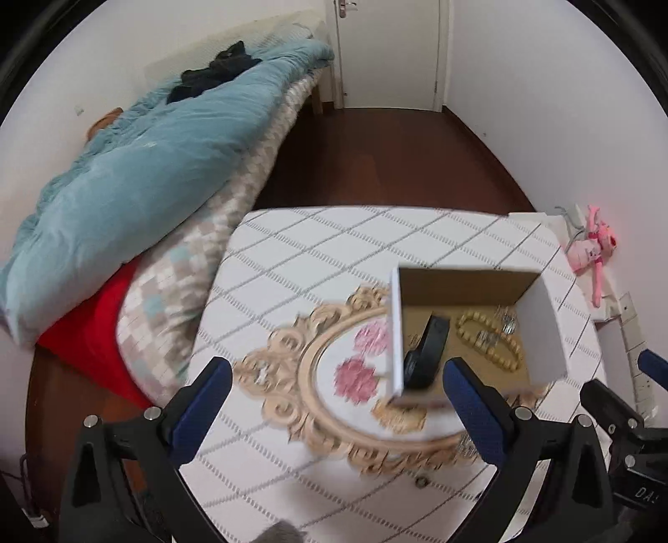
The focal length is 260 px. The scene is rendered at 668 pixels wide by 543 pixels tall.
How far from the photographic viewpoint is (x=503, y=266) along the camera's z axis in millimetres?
306

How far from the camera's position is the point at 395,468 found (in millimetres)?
190

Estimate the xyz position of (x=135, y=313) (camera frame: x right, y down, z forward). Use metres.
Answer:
(-0.266, 0.039, 0.263)

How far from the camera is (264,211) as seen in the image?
39.7 cm

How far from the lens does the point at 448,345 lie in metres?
0.253

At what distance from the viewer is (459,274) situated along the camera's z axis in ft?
0.761

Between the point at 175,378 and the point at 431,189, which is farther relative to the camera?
the point at 431,189

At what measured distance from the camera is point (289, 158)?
132.9 cm

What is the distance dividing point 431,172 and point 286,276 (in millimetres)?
1179

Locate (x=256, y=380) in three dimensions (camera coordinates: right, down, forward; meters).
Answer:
(-0.083, 0.102, 0.249)

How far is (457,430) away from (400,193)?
1.063 m

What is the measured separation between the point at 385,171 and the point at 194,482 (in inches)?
52.85

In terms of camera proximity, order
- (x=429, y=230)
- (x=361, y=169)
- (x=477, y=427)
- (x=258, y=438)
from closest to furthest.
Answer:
(x=477, y=427)
(x=258, y=438)
(x=429, y=230)
(x=361, y=169)

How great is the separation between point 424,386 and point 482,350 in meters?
0.086

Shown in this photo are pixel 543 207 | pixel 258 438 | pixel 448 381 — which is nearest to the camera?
pixel 448 381

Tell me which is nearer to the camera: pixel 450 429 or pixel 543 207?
pixel 450 429

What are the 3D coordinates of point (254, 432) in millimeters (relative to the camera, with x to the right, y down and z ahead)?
(-82, 149, 218)

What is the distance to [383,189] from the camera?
111.6 centimetres

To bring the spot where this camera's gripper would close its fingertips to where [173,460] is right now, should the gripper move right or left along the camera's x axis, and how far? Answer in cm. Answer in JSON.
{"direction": "left", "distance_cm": 4.8}

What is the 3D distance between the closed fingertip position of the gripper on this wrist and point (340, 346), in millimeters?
139

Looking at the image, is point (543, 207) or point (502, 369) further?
point (543, 207)

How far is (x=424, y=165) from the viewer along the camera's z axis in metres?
1.226

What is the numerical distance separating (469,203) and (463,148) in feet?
2.001

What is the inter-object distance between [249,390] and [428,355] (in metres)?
0.182

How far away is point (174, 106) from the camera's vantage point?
79.2 cm

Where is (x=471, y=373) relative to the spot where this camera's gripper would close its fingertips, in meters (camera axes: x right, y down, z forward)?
(0.055, 0.002, -0.041)

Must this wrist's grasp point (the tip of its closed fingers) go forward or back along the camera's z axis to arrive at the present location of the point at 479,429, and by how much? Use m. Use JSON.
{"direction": "back", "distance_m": 0.061}
